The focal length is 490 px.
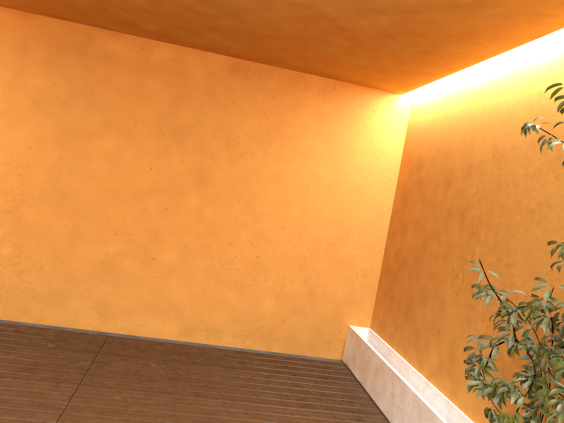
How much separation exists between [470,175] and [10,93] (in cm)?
430

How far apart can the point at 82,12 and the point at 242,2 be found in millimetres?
1807

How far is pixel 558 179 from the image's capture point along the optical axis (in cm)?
295

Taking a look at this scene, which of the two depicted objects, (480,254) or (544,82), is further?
(480,254)

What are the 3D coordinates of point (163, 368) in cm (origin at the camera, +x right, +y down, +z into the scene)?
(-104, 139, 432)

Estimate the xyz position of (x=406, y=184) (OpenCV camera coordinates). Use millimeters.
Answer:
(1307, -281, 5141)

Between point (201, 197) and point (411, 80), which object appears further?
point (201, 197)

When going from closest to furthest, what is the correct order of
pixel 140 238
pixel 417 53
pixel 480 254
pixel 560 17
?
pixel 560 17 < pixel 480 254 < pixel 417 53 < pixel 140 238

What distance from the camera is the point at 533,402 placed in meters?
2.44

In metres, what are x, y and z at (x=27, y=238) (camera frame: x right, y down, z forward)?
(-2.51, 0.27, 4.82)

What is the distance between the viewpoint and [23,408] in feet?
10.7

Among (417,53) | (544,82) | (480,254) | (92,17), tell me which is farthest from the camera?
(92,17)

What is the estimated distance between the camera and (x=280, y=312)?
528 centimetres

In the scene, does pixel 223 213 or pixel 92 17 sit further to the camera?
pixel 223 213

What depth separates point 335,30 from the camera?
369 centimetres

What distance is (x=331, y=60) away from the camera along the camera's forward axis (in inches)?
178

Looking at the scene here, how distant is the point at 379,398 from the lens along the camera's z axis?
4317mm

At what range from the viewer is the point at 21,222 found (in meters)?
4.81

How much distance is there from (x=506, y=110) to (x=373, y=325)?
2.77m

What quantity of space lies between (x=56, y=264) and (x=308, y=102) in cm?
306

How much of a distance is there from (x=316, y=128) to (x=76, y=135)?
2.43 meters

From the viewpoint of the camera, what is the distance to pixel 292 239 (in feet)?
17.2

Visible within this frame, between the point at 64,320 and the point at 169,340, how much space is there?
1067 millimetres
